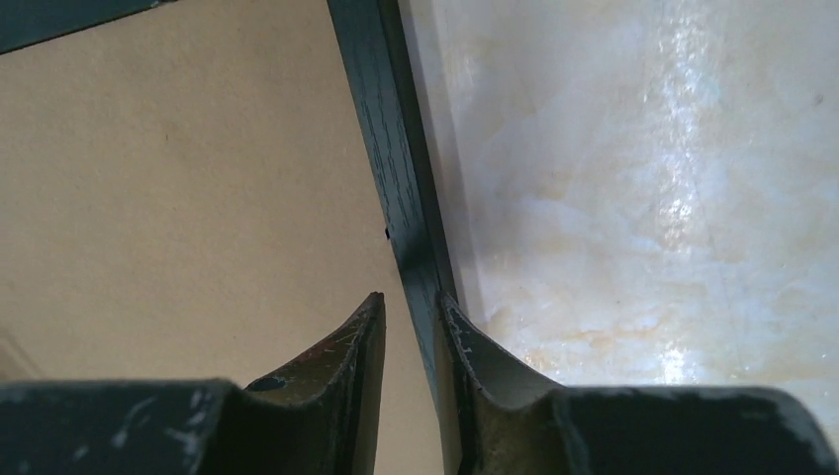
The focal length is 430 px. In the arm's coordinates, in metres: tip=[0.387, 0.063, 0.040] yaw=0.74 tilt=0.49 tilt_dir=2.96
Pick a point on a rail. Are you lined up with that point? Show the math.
Rail: at (391, 129)
Where the gripper would land: (421, 276)
Error right in the image ≈ -0.010 m
Error up in the image ≈ 0.056 m
Image right, in the arm's axes = (cos(yaw), sin(yaw)) = (cos(0.74), sin(0.74)) = (0.738, 0.674)
Image up, in the arm's axes = (-sin(yaw), cos(yaw)) = (-0.674, 0.738)
Move = error right × image right + error up × image up = -0.010 × (0.738, 0.674) + 0.056 × (-0.674, 0.738) = (-0.045, 0.035) m
Target = tip + move = (0.387, 0.063) + (-0.045, 0.035) = (0.342, 0.098) m
Distance to move = √((-0.045)² + 0.035²) = 0.057 m
Lined up (within 0.02 m)? 0.057 ≥ 0.02, so no
